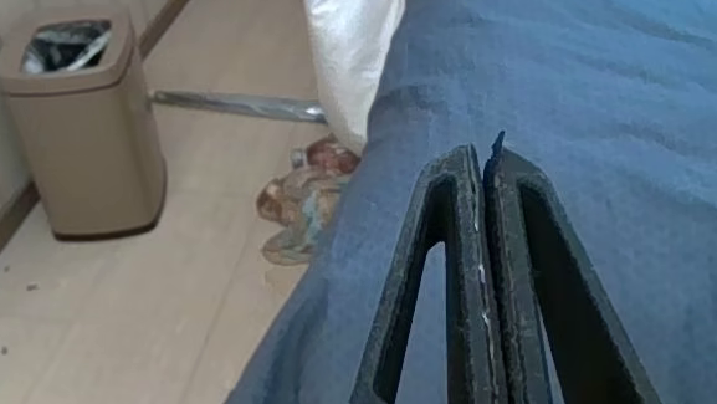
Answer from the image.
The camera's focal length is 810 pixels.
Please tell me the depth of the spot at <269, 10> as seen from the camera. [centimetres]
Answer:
Approx. 153.0 cm
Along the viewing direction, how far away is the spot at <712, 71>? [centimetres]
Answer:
Approx. 46.1 cm
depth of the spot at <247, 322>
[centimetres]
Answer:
Approx. 95.2 cm
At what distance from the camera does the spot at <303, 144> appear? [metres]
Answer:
Approx. 1.199 m
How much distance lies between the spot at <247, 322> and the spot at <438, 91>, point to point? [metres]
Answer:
Approx. 0.563 m
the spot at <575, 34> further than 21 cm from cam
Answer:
Yes
